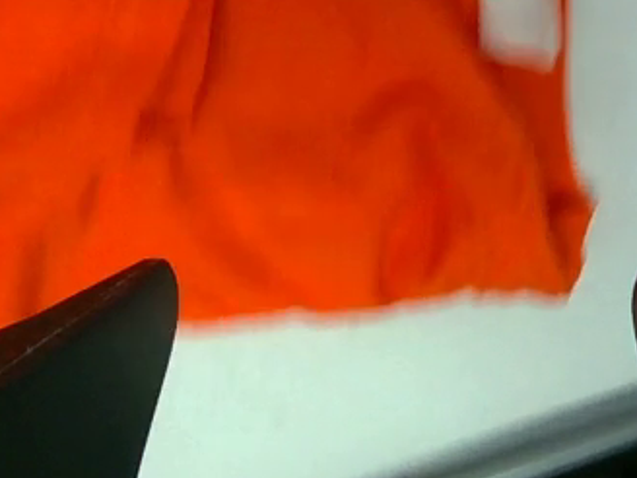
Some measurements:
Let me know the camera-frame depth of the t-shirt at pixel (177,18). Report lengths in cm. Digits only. 23.4
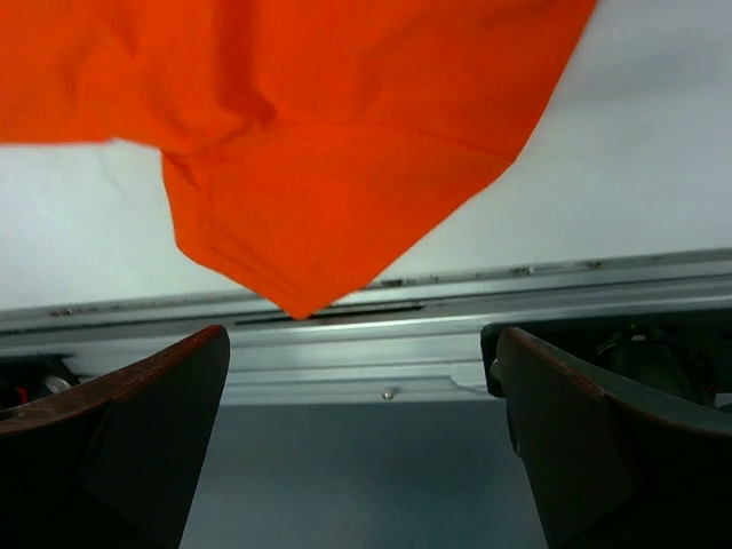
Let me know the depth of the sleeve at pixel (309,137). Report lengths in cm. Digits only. 25.4
